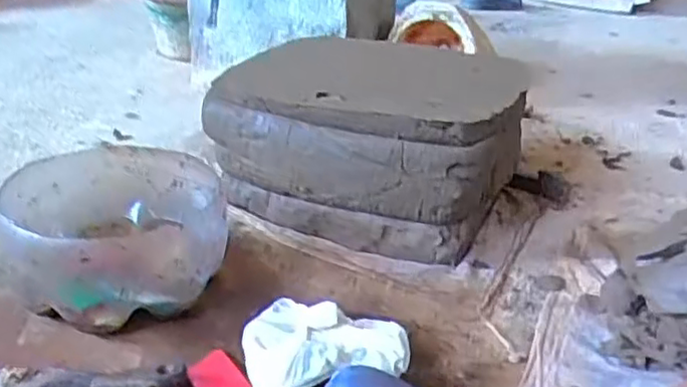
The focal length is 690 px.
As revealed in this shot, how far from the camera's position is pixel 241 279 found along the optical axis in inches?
33.38

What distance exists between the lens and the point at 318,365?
65.9cm

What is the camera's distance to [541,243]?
958 millimetres

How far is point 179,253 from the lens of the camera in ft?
2.367

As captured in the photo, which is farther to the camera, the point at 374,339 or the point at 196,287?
the point at 196,287

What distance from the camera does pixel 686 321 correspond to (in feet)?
2.020

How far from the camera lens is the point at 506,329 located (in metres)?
0.790

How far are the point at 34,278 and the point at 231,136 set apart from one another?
33.8cm

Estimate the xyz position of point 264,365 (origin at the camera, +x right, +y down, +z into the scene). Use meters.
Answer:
(-0.078, 0.169, 0.676)

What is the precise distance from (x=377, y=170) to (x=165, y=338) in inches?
12.61

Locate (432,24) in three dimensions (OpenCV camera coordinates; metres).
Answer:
(0.194, -0.369, 1.511)

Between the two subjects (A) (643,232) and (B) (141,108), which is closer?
(A) (643,232)

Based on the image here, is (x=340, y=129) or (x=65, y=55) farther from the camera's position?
(x=65, y=55)

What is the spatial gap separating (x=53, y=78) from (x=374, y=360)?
46.81 inches

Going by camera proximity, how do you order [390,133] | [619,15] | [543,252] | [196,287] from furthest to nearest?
[619,15]
[543,252]
[390,133]
[196,287]

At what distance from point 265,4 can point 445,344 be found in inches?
36.63

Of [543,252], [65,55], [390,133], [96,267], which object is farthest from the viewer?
[65,55]

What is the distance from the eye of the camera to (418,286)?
0.861m

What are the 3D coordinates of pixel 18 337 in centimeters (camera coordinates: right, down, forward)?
(-34.1, 15.1, 72.2)

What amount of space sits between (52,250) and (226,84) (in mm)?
348

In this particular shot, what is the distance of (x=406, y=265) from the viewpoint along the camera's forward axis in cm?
89.3

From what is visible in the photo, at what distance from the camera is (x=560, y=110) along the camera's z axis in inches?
58.19

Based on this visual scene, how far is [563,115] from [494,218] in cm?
55.9
